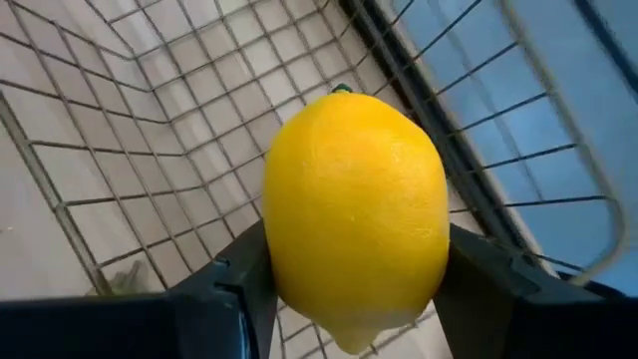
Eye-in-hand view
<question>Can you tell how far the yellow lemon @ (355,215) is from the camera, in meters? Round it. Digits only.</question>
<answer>0.07</answer>
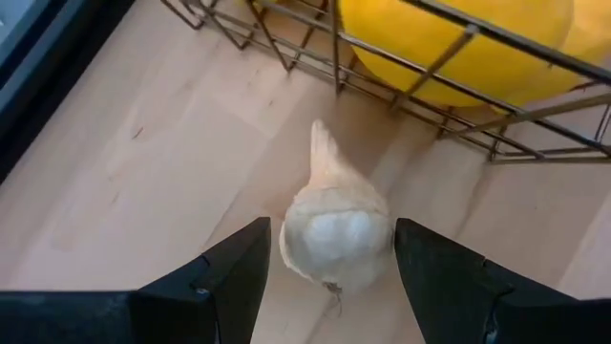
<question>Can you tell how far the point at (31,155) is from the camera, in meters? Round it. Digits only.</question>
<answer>0.15</answer>
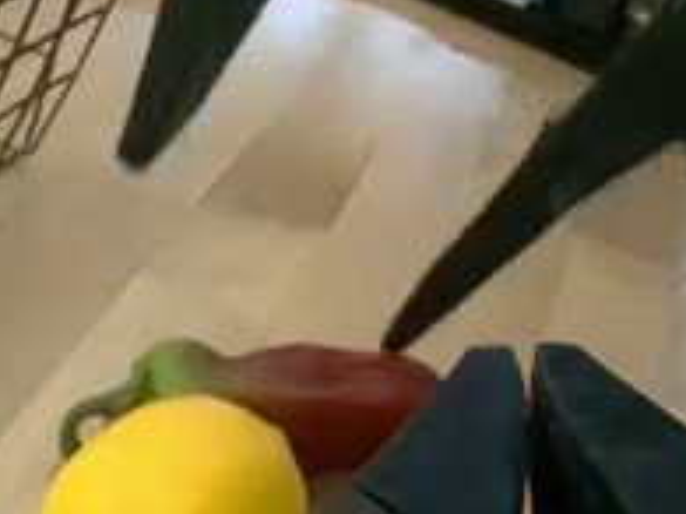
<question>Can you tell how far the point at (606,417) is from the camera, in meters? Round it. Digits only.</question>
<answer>0.09</answer>
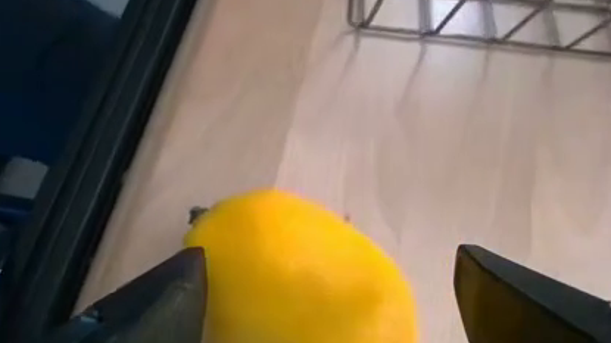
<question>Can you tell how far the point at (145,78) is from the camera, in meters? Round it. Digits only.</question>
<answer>0.17</answer>
